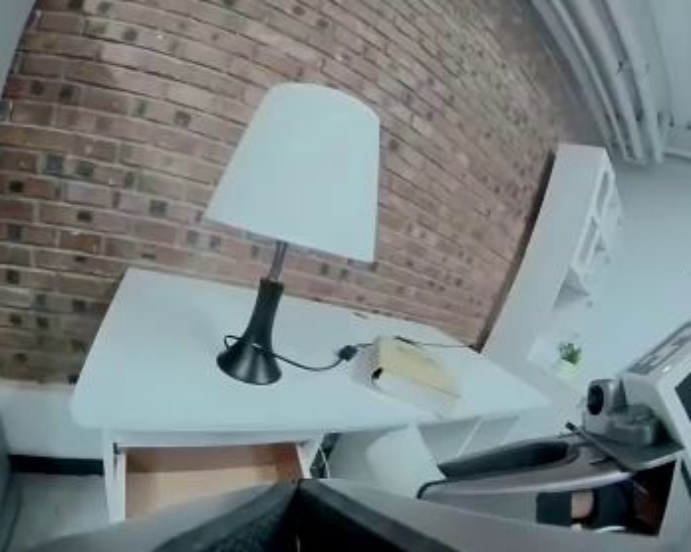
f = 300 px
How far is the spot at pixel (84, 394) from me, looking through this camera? 21.2 cm
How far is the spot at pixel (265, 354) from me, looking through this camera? 39.5 cm
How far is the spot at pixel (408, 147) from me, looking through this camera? 107.9 cm
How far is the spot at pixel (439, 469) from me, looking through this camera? 16.4 cm
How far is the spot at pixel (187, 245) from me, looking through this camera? 74.8 cm
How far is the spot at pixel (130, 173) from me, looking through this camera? 62.4 cm
